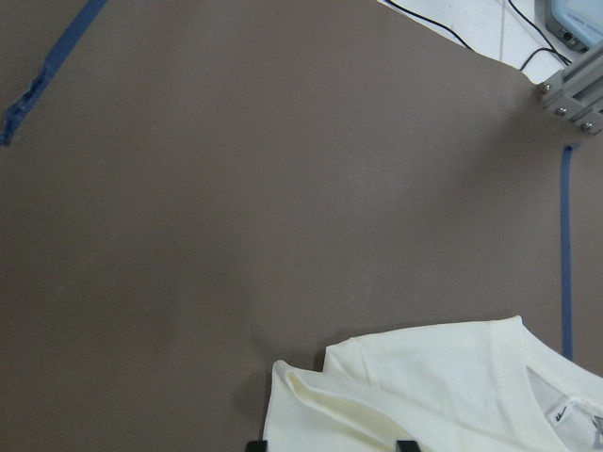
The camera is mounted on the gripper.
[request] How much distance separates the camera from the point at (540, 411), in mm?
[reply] 295 mm
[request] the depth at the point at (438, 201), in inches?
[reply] 13.1 in
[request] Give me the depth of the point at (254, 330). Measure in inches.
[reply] 9.8 in
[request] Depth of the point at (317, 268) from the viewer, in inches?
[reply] 10.9 in
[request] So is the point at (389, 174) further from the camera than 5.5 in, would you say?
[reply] yes
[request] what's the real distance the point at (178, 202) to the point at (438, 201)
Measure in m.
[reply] 0.190 m
